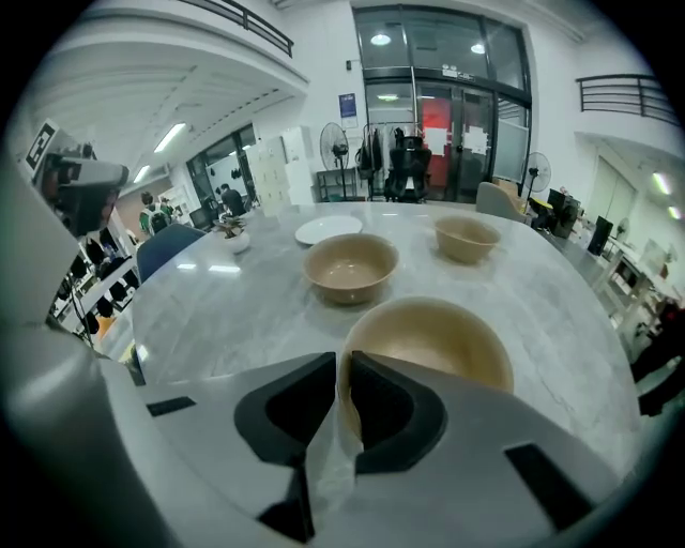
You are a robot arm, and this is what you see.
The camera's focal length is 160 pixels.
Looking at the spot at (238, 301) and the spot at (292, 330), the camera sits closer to the spot at (292, 330).
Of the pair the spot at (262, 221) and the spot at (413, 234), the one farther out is the spot at (262, 221).
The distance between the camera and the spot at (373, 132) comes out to two hundred twenty-five centimetres.
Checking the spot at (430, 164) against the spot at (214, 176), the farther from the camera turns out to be the spot at (214, 176).
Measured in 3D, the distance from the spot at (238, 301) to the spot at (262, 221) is forty-one centimetres.
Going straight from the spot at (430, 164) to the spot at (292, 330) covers three hundred seventy-six centimetres.
